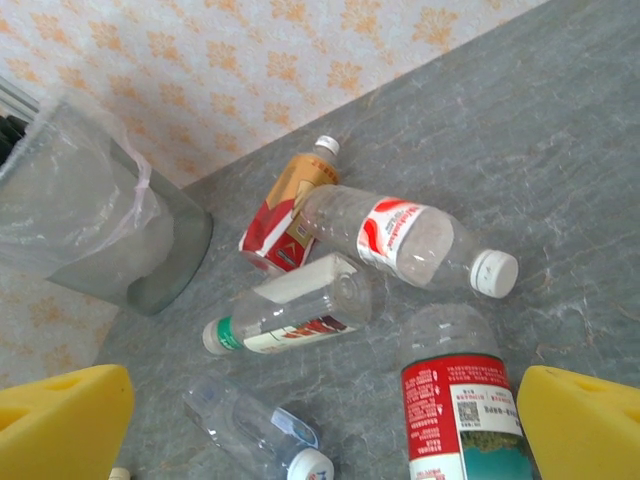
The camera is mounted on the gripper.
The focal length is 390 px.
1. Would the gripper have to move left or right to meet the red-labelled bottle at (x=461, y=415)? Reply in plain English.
With the gripper as reference, the red-labelled bottle at (x=461, y=415) sits to the right.
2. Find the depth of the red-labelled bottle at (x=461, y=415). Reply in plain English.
Seen from the camera, the red-labelled bottle at (x=461, y=415) lies at a depth of 8.4 inches.
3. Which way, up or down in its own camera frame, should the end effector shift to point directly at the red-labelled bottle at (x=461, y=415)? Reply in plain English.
To face the red-labelled bottle at (x=461, y=415) head-on, the arm should shift in its camera frame down.
